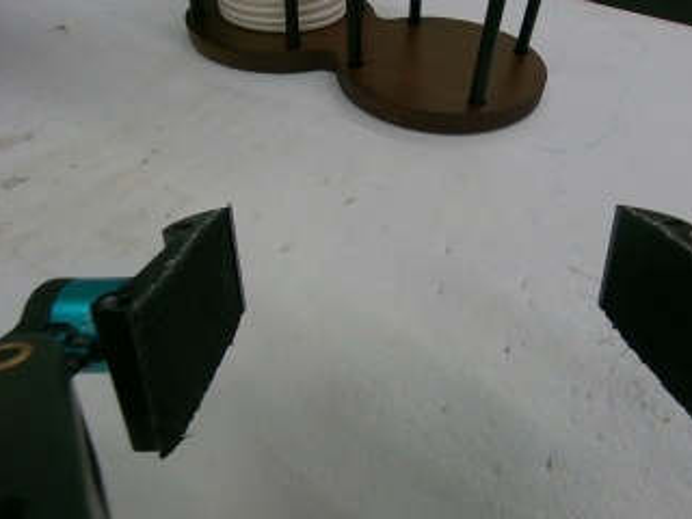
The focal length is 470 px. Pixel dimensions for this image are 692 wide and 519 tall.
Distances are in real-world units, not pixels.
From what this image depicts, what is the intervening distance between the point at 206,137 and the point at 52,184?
0.061 metres

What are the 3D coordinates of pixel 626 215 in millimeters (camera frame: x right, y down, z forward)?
(58, -9, 93)

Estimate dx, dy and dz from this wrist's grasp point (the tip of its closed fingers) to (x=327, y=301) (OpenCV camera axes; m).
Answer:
(-0.024, 0.007, 0.037)

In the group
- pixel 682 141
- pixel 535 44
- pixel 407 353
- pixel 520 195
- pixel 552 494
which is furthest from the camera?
pixel 535 44

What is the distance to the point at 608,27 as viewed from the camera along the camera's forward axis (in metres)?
0.294

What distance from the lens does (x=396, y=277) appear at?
15.5 centimetres

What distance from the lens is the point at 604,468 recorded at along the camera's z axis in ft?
0.369

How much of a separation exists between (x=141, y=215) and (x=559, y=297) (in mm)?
148

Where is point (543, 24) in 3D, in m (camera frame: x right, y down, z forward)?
(0.129, -0.154, 0.296)

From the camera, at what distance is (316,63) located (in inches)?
9.68

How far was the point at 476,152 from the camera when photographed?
201 mm

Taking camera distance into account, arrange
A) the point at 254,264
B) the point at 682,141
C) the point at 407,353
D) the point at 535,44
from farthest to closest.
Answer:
1. the point at 535,44
2. the point at 682,141
3. the point at 254,264
4. the point at 407,353

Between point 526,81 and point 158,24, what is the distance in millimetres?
217

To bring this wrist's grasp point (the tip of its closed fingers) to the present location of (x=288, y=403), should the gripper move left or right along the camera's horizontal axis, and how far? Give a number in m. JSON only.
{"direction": "left", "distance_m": 0.033}

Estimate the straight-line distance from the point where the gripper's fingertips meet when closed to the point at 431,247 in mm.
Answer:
55

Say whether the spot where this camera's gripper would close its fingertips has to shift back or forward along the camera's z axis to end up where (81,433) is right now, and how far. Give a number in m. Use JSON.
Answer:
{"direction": "back", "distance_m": 0.057}

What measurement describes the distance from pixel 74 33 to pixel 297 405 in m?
0.268

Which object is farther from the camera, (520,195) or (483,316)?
(520,195)

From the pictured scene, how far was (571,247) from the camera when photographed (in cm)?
16.2

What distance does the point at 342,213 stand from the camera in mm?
176

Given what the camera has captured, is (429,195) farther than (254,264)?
Yes

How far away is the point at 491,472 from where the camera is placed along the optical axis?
4.46 inches

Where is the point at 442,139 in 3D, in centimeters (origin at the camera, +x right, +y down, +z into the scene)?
(4.3, -5.4, 20.8)

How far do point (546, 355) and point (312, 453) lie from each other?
0.235 feet

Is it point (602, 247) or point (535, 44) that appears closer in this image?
point (602, 247)

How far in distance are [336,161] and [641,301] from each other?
135mm

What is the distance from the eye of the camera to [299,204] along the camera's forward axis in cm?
17.9
